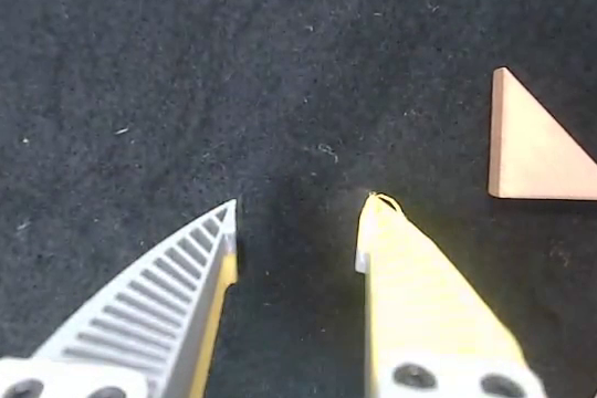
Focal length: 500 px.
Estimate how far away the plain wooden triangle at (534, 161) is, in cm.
13.8
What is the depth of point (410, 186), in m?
0.142
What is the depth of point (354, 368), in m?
0.141
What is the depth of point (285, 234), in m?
0.142
